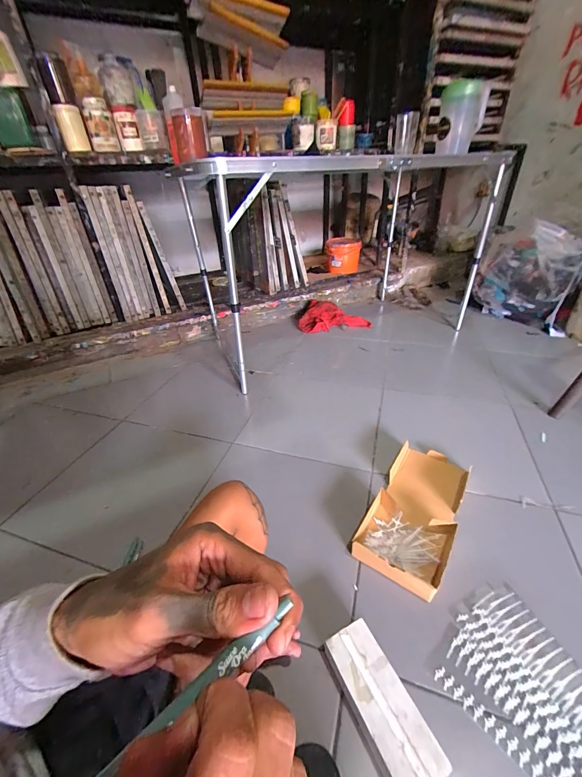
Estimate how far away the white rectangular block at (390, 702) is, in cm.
44.8
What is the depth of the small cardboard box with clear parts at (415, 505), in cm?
70.4
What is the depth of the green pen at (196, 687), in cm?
14.7
